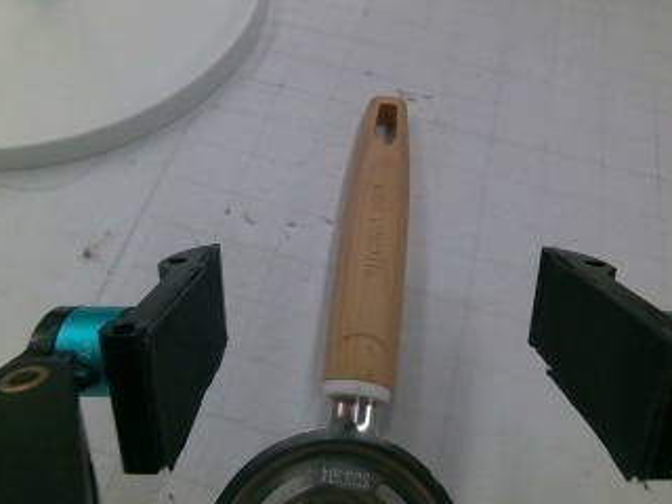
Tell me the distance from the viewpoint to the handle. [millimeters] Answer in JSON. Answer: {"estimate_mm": 146}
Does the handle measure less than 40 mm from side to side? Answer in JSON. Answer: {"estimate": true}
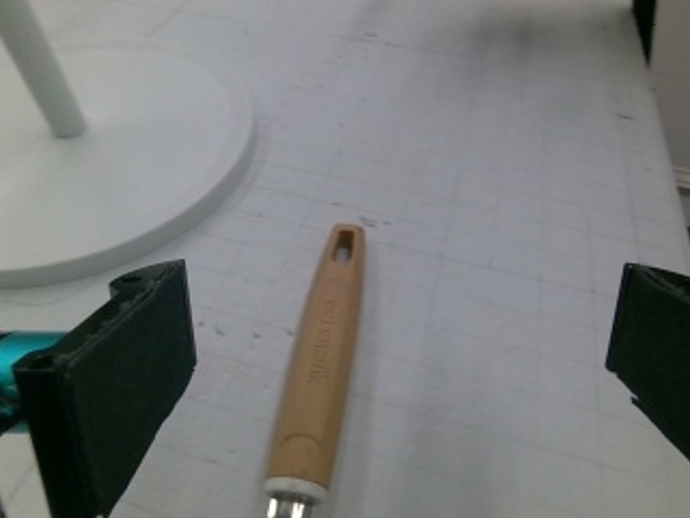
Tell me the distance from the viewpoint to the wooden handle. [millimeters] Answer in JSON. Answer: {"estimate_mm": 160}
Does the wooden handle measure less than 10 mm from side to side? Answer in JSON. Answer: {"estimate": false}
